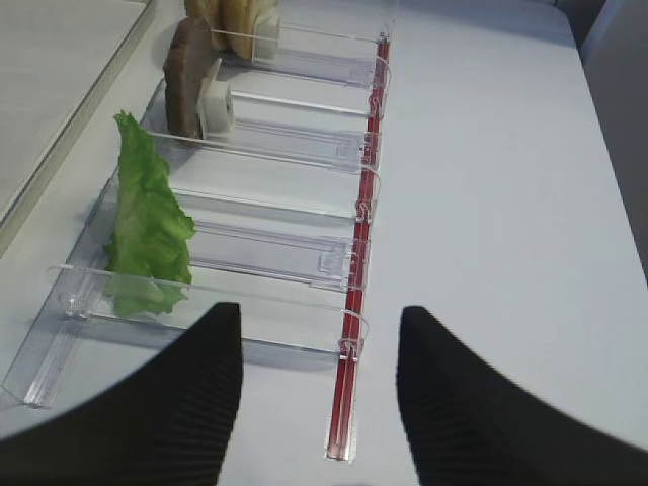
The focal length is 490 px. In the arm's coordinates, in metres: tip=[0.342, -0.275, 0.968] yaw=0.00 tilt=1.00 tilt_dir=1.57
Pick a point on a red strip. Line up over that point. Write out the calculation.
Red strip: at (338, 450)
Spot straight below the gripper: (324, 465)
Error right in the image ≈ 0.008 m
Error up in the image ≈ 0.008 m
Image right, in the arm's axes = (cos(yaw), sin(yaw)) = (cos(0.00), sin(0.00)) = (1.000, 0.000)
Image up, in the arm's axes = (-sin(yaw), cos(yaw)) = (0.000, 1.000)
Move = error right * image right + error up * image up = 0.008 * (1.000, 0.000) + 0.008 * (0.000, 1.000) = (0.008, 0.008) m
New position = tip + move = (0.342, -0.275) + (0.008, 0.008) = (0.350, -0.267) m
Distance to move = sqrt(0.008^2 + 0.008^2) = 0.011 m
Lined up to begin with (within 0.02 m)? 0.011 < 0.02, so yes
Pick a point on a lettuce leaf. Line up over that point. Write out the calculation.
Lettuce leaf: at (147, 247)
Spot straight below the gripper: (324, 465)
Error right in the image ≈ -0.096 m
Error up in the image ≈ 0.098 m
Image right, in the arm's axes = (cos(yaw), sin(yaw)) = (cos(0.00), sin(0.00)) = (1.000, 0.000)
Image up, in the arm's axes = (-sin(yaw), cos(yaw)) = (0.000, 1.000)
Move = error right * image right + error up * image up = -0.096 * (1.000, 0.000) + 0.098 * (0.000, 1.000) = (-0.096, 0.098) m
New position = tip + move = (0.342, -0.275) + (-0.096, 0.098) = (0.246, -0.177) m
Distance to move = sqrt((-0.096)^2 + 0.098^2) = 0.137 m
Lined up to begin with (within 0.02 m)? 0.137 >= 0.02, so no
